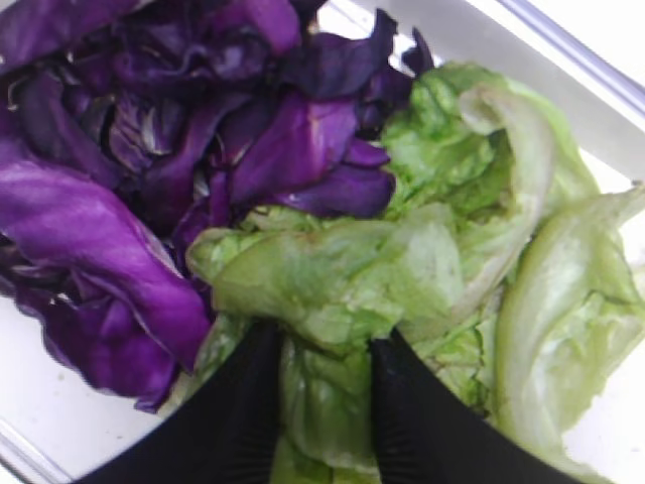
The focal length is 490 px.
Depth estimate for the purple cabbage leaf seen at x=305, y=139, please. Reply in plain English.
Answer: From where the picture was taken, the purple cabbage leaf seen at x=305, y=139 is about 4.7 inches away.
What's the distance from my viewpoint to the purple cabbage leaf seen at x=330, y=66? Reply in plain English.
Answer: From where the picture was taken, the purple cabbage leaf seen at x=330, y=66 is about 4.7 inches away.
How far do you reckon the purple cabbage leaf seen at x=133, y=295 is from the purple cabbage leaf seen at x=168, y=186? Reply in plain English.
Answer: The Euclidean distance from the purple cabbage leaf seen at x=133, y=295 to the purple cabbage leaf seen at x=168, y=186 measures 1.2 inches.
